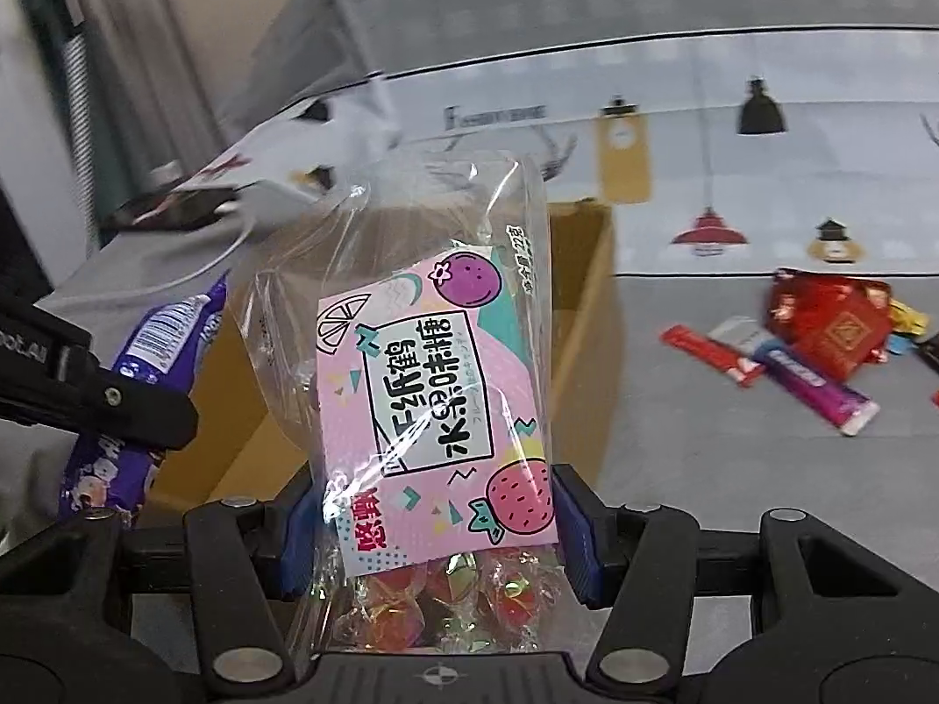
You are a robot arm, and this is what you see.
The real-world width of the pink label is close to 43 mm.
When the purple packet near (841, 405) and the pink label are compared by camera distance, the farther is the purple packet.
The estimated distance from the box near (241, 452) to the pink label near (427, 397) is 424 mm.
